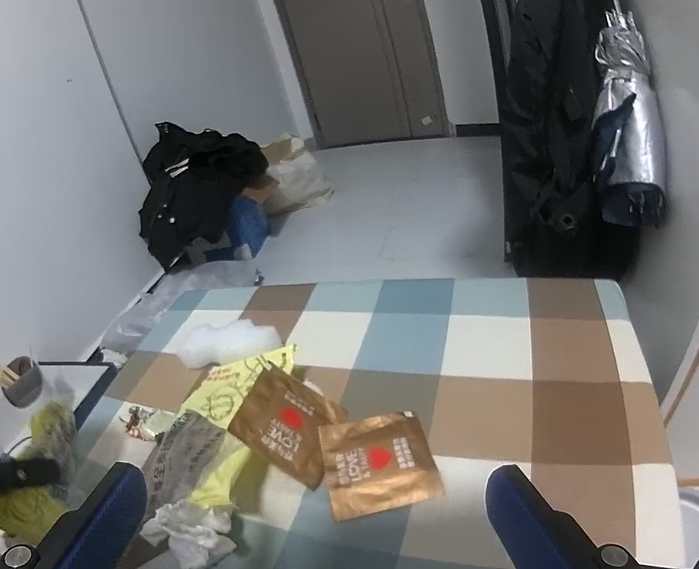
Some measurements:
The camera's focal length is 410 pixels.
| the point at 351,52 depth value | 2175 mm |
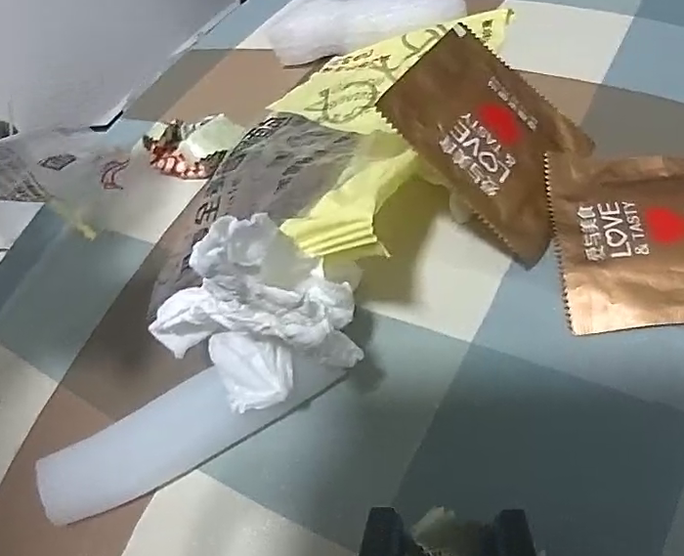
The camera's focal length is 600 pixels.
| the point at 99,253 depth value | 229 mm |
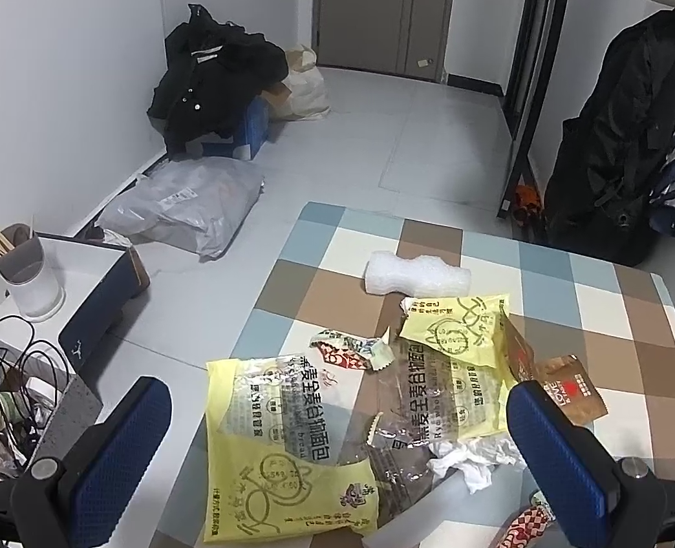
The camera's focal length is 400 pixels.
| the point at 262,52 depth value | 1110 mm |
